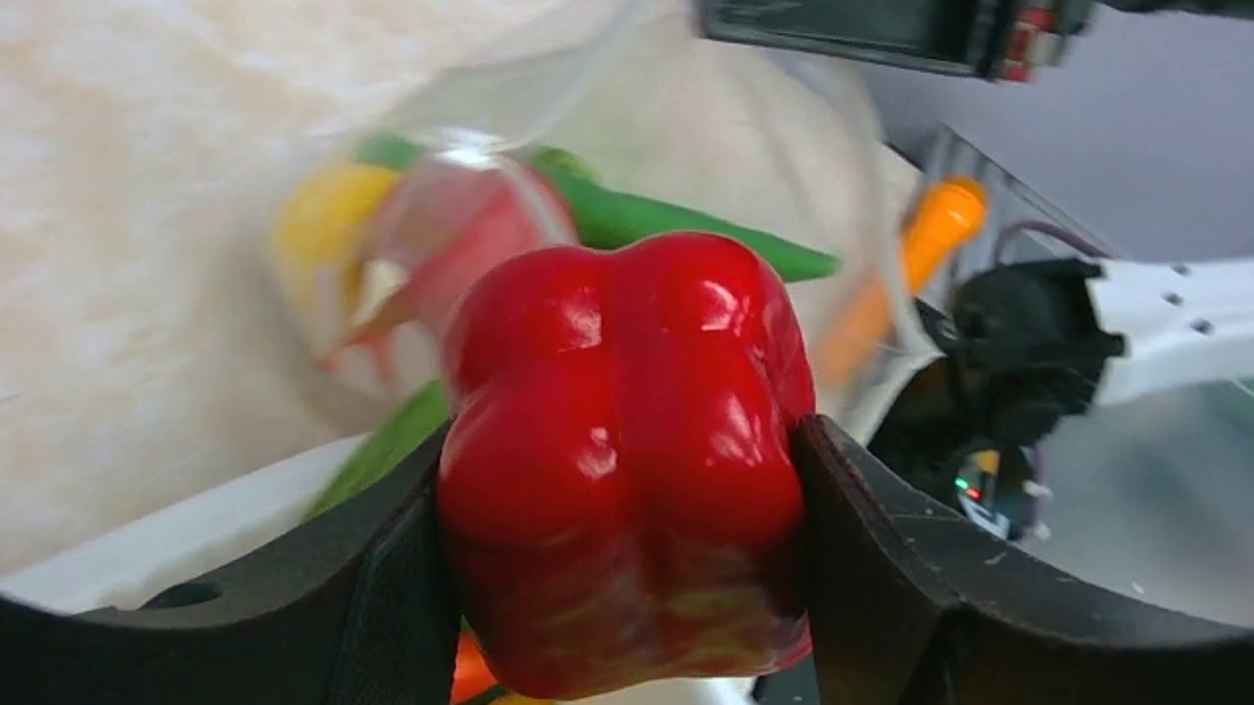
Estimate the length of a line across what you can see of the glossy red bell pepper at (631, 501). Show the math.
Real size ≈ 6.1 cm
Edges: (605, 255), (651, 678)
Size in pixels = √((651 − 605)² + (678 − 255)²) = 425 px
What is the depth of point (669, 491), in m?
0.102
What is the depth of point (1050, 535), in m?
0.566
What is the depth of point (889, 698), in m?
0.089
